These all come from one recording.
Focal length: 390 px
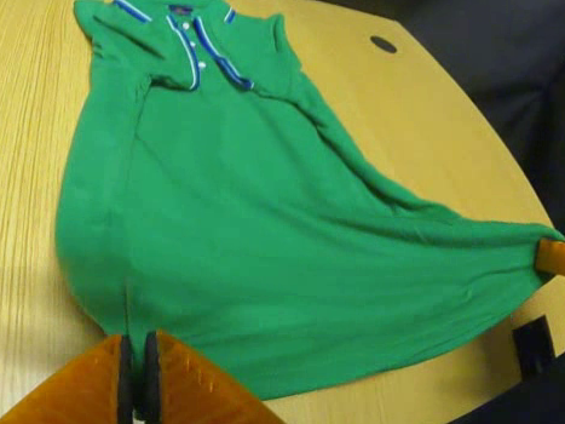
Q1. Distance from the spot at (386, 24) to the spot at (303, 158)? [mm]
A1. roughly 585 millimetres

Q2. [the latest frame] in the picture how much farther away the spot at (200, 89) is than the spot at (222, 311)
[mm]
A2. roughly 125 millimetres

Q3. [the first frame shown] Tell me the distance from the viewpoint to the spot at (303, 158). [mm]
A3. roughly 380 millimetres

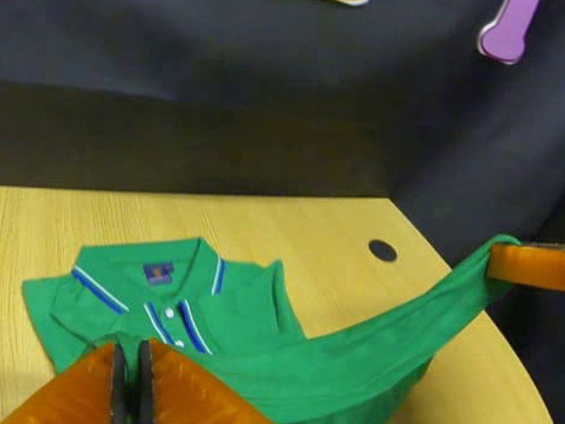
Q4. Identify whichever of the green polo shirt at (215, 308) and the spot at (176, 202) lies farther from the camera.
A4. the spot at (176, 202)

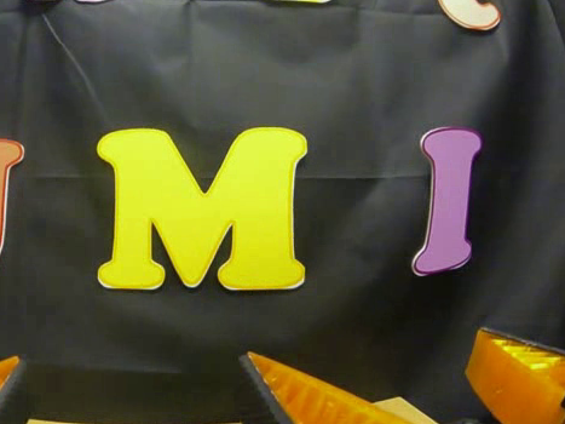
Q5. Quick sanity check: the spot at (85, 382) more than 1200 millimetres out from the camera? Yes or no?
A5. no

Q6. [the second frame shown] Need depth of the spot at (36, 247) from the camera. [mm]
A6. roughly 354 millimetres

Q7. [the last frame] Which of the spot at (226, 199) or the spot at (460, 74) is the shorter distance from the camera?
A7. the spot at (226, 199)

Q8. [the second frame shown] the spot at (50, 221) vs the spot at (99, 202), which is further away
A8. the spot at (99, 202)

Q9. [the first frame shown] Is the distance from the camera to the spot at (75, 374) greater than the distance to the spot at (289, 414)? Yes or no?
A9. no

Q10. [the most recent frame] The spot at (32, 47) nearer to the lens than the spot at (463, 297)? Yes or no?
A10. yes

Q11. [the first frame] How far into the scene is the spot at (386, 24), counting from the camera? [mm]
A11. roughly 748 millimetres

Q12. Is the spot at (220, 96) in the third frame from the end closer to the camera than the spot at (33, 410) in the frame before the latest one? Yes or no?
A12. no

